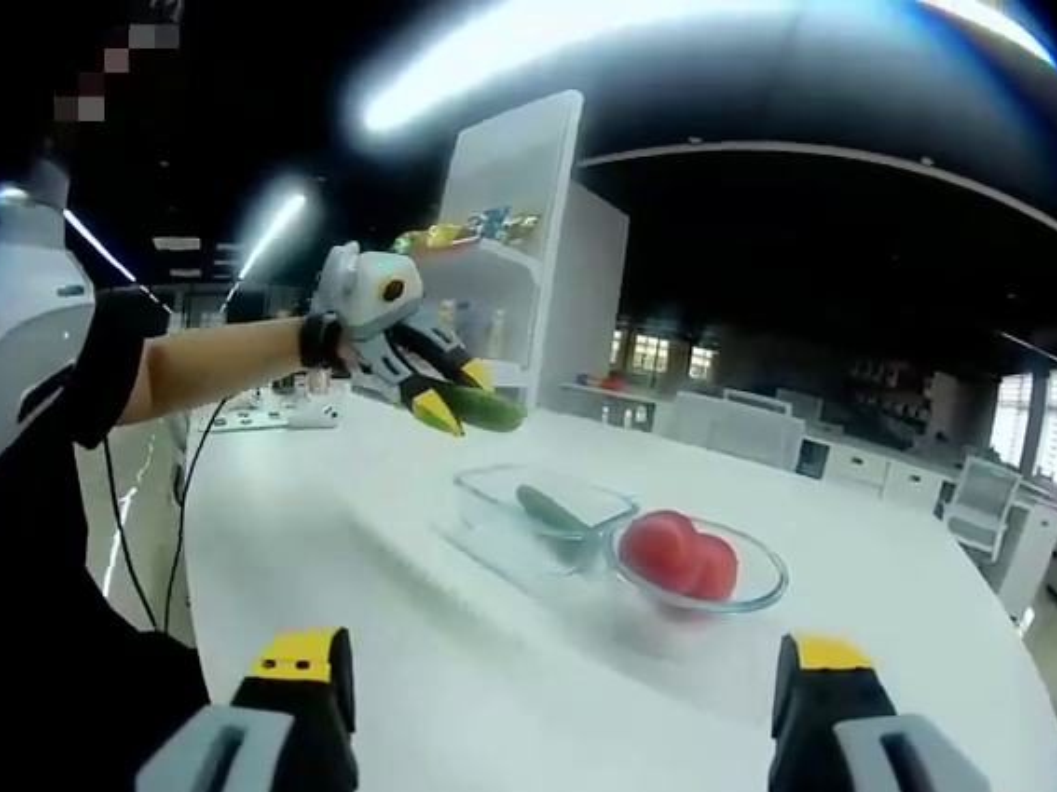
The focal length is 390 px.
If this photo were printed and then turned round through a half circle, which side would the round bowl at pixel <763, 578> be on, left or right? Left.
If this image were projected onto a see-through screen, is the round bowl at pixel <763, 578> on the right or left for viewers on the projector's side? Right.
